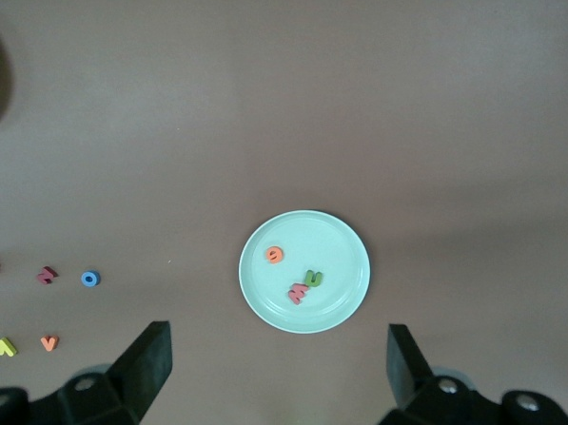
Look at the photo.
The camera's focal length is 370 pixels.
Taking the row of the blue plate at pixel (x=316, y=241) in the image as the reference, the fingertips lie below it.
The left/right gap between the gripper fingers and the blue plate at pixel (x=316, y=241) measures 2.9 cm to the right.
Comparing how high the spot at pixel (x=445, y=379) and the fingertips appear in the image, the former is lower.
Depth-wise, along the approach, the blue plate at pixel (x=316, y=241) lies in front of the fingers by 39.9 cm.
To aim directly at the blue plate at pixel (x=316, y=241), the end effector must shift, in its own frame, down.
